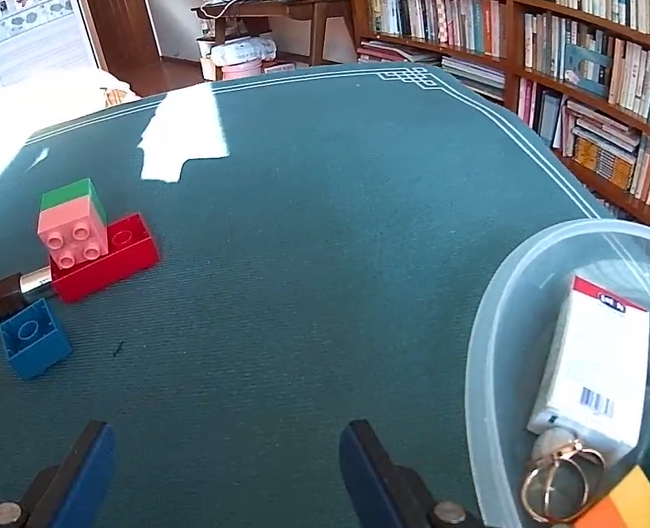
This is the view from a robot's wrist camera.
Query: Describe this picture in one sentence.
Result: A gripper is over a dark teal-covered table with a few colourful toy bricks on the left and a translucent tub of small items on the right, with bookshelves in the background.
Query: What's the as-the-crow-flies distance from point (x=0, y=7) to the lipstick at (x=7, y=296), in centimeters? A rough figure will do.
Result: 342
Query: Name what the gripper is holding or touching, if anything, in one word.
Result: Nothing
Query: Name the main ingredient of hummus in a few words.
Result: Chickpeas, usually cooked and mashed
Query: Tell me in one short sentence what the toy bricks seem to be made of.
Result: They seem to be made of plastic.
